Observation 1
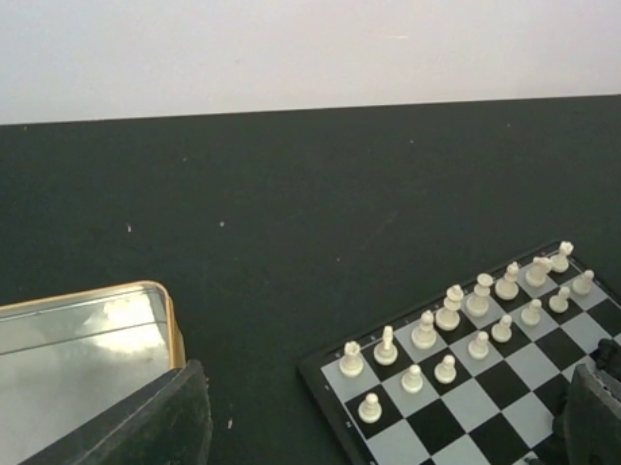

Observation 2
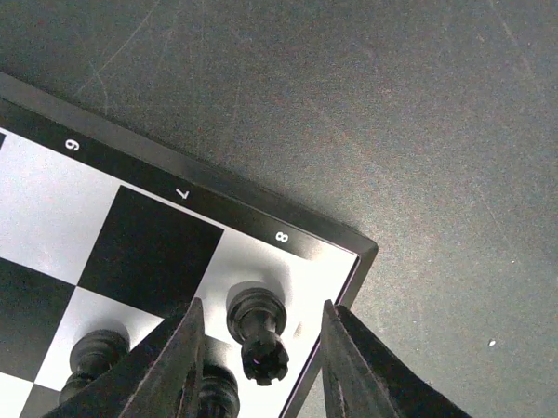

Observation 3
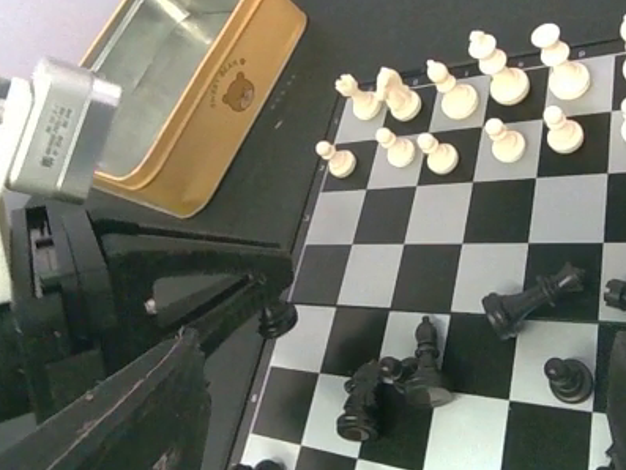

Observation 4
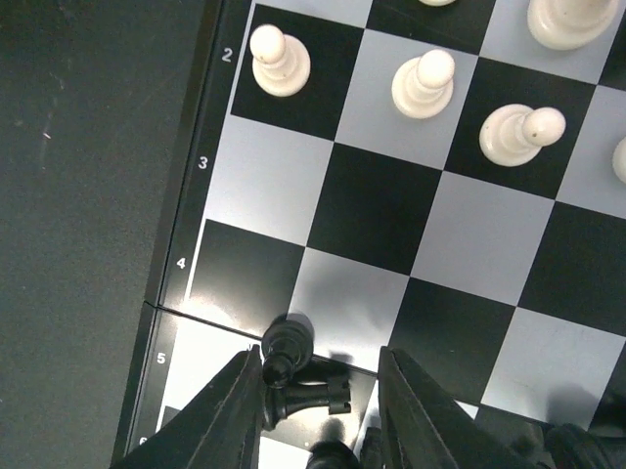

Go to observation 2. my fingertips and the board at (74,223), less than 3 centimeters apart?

no

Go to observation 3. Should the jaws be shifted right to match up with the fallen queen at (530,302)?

yes

